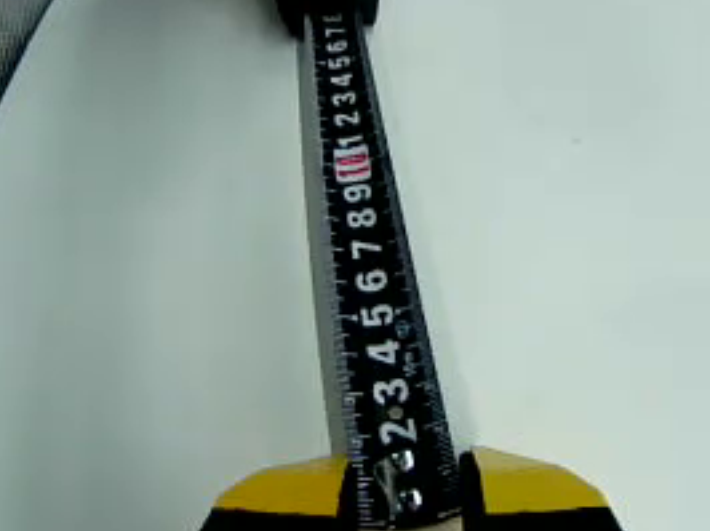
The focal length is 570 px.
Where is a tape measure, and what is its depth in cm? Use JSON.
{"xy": [377, 350], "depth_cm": 12.9}
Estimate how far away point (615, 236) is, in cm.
16.2
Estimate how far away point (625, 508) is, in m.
0.11
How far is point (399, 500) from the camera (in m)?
0.11
